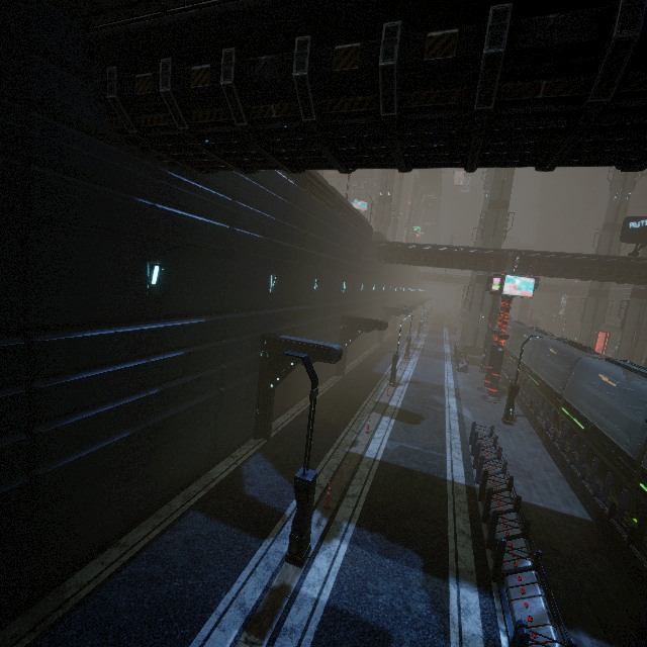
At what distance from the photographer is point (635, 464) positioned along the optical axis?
486 inches

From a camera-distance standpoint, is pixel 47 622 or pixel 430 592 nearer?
pixel 47 622

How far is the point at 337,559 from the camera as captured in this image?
8.99m

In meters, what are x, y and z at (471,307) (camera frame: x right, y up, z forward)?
(18.88, 2.00, 41.25)

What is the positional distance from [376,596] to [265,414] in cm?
835

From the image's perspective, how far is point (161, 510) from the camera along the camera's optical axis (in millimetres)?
10094

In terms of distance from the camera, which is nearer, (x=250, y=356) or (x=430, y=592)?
(x=430, y=592)

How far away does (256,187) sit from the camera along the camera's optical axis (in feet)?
40.4

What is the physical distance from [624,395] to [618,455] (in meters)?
2.97

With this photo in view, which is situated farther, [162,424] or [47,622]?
[162,424]

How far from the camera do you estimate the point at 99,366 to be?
25.5ft

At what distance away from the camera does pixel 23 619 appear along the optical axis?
6738mm

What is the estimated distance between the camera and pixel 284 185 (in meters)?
14.3

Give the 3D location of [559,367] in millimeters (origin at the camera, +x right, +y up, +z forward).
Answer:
(15836, -2950, 21703)

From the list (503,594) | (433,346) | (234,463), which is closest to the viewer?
(503,594)

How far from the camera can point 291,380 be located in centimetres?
1875

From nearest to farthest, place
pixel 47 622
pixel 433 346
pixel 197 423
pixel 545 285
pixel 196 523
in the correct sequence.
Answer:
pixel 47 622, pixel 196 523, pixel 197 423, pixel 433 346, pixel 545 285

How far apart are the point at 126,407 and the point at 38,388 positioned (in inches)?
86.9

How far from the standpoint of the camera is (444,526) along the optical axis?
422 inches

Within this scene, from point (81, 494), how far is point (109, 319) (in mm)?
4279

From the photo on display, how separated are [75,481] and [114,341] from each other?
3.29 meters

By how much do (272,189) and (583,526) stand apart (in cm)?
1723

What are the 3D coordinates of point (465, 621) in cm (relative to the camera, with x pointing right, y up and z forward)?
(337, -706, 768)
